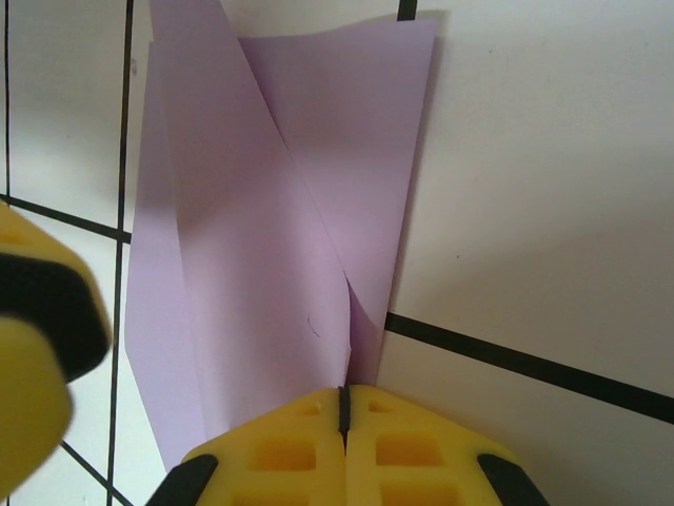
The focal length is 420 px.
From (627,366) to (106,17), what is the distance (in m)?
0.175

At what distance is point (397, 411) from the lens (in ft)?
0.254

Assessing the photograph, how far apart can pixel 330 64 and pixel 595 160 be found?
0.057m

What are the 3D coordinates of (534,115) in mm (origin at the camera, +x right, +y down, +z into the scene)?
(34, -24, 70)

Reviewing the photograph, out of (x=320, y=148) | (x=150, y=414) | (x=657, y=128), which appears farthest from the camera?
(x=150, y=414)

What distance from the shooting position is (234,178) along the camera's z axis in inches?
4.25

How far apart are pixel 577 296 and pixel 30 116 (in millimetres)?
215

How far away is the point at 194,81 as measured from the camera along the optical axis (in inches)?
4.43

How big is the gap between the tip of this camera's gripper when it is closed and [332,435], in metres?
0.025

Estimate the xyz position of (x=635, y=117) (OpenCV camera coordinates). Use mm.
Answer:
(45, -21, 62)

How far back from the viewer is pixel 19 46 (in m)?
0.179

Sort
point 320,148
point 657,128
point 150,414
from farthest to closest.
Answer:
point 150,414
point 320,148
point 657,128

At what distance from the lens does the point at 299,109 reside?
9.8 centimetres

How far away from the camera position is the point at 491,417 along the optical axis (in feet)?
0.255

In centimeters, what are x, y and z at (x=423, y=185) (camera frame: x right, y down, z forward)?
(1.7, -1.4, 8.2)

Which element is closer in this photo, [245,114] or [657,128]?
[657,128]

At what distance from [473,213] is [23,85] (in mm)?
203

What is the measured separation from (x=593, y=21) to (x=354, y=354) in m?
0.075

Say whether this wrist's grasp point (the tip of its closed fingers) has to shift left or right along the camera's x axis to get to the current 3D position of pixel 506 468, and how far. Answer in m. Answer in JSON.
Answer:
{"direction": "right", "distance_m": 0.022}

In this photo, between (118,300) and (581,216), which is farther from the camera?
(118,300)

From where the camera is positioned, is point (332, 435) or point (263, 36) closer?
point (332, 435)

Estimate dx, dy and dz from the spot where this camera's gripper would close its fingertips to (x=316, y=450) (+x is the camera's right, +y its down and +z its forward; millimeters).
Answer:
(-5, -3, -26)

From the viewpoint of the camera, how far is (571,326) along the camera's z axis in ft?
0.227

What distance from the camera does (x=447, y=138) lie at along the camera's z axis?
7.9 cm

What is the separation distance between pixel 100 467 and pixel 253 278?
122 mm

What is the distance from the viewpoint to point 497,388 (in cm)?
7.7

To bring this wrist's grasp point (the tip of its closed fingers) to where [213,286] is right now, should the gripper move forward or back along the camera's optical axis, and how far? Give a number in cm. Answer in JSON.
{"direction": "forward", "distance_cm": 2.2}
